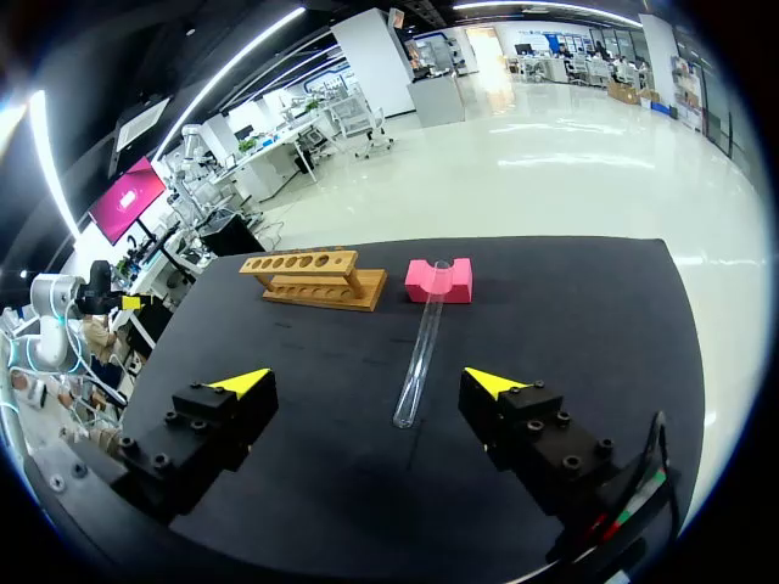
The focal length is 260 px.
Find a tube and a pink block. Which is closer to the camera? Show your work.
Tube: at (407, 406), depth ≈ 24.9 cm
Pink block: at (455, 286), depth ≈ 29.0 cm
Comparison: 24.9 < 29.0
Closer to the camera: tube
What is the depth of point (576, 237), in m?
0.293
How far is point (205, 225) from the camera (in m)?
2.352
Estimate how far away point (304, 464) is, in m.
0.236
